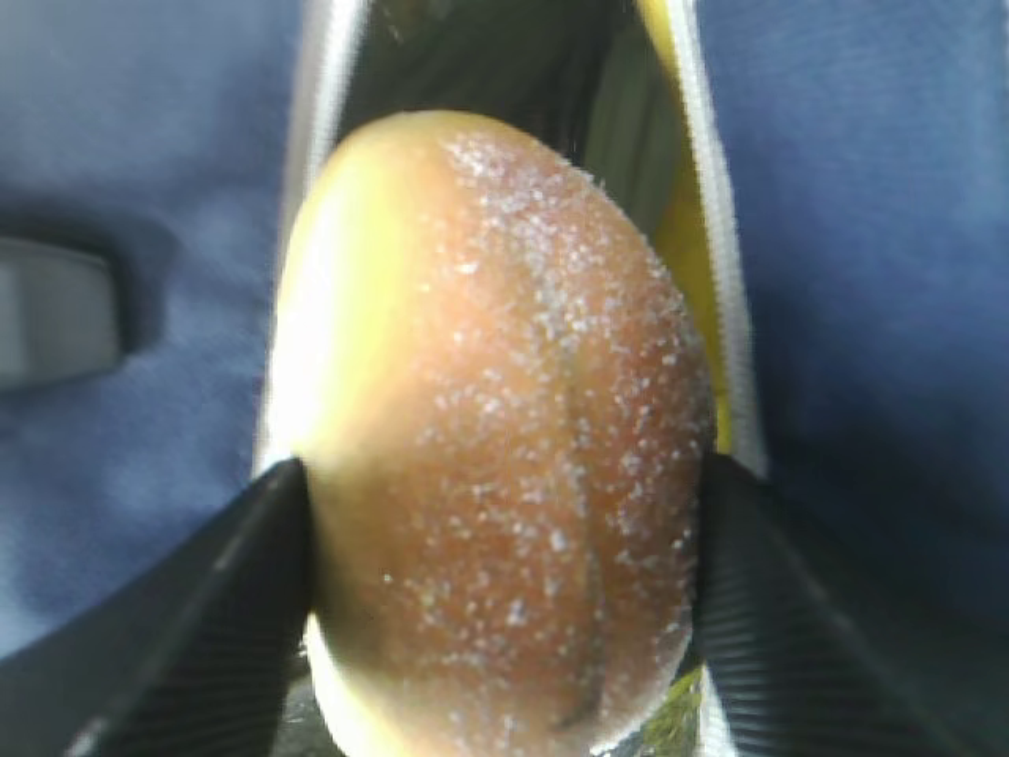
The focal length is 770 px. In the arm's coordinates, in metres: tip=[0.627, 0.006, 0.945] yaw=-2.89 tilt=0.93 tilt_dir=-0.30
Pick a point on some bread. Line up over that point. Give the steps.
Bread: pixel (491, 428)
Going straight down, the gripper lands at: (500, 512)
Error right in the image ≈ 0.019 m
Error up in the image ≈ 0.016 m
Image right, in the arm's axes = (cos(yaw), sin(yaw)) = (cos(-2.89), sin(-2.89)) = (-0.969, -0.249)
Image up, in the arm's axes = (-sin(yaw), cos(yaw)) = (0.249, -0.969)
Move = error right * image right + error up * image up = 0.019 * (-0.969, -0.249) + 0.016 * (0.249, -0.969) = (-0.014, -0.020) m
Goal = tip + move = (0.627, 0.006) + (-0.014, -0.020) = (0.613, -0.014) m
Length of the move = sqrt((-0.014)^2 + (-0.020)^2) = 0.024 m
Lined up before the move (within 0.02 m)? 0.024 >= 0.02, so no
